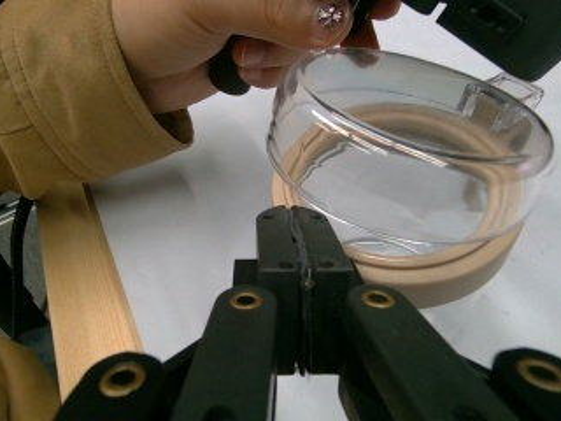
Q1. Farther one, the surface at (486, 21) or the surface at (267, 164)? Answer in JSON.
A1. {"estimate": "surface at (267, 164)"}

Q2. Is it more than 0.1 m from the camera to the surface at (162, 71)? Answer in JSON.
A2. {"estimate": true}

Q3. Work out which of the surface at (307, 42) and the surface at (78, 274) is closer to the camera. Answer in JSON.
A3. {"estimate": "surface at (307, 42)"}

